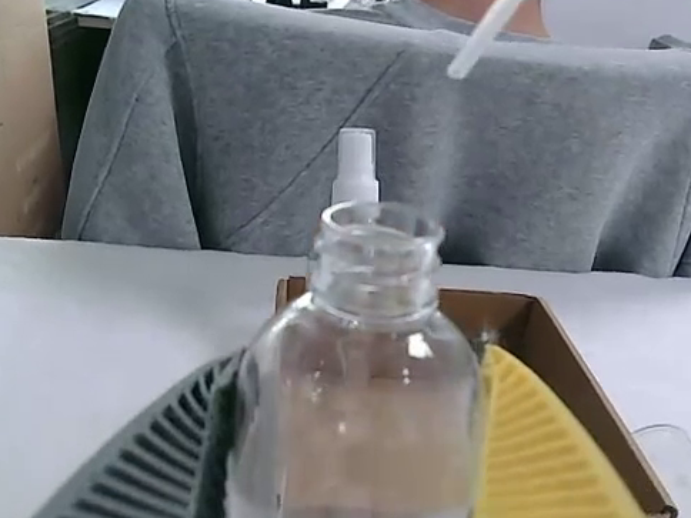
camera proximity point (183, 66) vs point (604, 488)	point (604, 488)
camera-to-point (107, 224) distance	595 millimeters
depth at point (7, 414)	372 millimeters
camera depth of point (656, 404)	456 millimeters
point (578, 390)-point (192, 313) closer to camera	point (578, 390)
range point (656, 404) to point (183, 66)	438 millimeters
